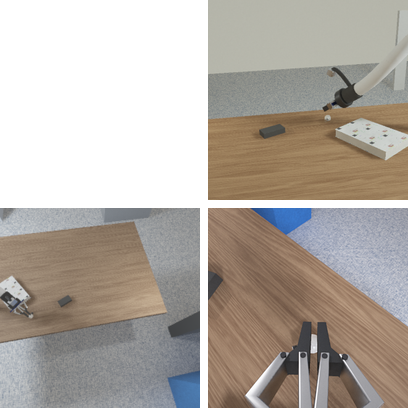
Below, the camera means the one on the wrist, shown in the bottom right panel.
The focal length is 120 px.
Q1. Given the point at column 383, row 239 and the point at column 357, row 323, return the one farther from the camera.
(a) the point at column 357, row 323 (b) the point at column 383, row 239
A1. b

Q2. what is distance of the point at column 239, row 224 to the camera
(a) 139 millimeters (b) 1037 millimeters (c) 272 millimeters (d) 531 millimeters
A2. c

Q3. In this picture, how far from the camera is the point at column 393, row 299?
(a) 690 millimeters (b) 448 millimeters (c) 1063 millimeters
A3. c

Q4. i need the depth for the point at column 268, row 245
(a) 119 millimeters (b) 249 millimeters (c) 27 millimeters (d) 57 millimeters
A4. b

